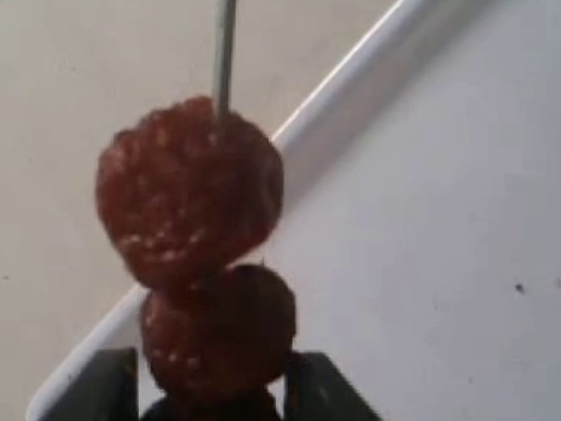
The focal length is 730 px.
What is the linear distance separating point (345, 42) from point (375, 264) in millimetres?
71

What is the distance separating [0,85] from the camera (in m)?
0.280

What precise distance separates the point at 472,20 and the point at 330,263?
0.085 m

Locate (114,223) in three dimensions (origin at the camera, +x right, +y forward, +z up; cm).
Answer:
(-2.4, 10.5, -0.2)

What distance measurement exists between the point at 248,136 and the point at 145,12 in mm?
171

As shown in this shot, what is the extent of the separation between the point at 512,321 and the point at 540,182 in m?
0.041

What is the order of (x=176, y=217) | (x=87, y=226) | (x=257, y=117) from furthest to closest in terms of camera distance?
1. (x=87, y=226)
2. (x=257, y=117)
3. (x=176, y=217)

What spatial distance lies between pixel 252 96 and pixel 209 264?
15.2cm

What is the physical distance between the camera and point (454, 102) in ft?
0.744

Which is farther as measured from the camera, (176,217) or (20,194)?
(20,194)

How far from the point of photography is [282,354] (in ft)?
0.373

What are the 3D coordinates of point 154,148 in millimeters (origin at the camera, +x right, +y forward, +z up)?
(-18, 103, 9)

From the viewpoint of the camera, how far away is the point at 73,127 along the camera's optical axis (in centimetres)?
27.0

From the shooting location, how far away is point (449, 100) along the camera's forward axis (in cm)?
22.7

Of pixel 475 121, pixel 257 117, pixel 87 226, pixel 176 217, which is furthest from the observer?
pixel 87 226

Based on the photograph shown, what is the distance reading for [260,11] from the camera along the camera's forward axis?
246mm

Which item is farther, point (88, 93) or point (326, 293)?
point (88, 93)

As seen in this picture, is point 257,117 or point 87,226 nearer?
point 257,117

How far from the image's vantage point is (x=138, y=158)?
4.07 inches

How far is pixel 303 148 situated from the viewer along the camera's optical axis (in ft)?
0.782

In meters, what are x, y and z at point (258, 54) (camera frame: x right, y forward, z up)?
(-0.007, 0.246, 0.052)

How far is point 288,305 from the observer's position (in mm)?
116

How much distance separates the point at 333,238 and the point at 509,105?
65 mm
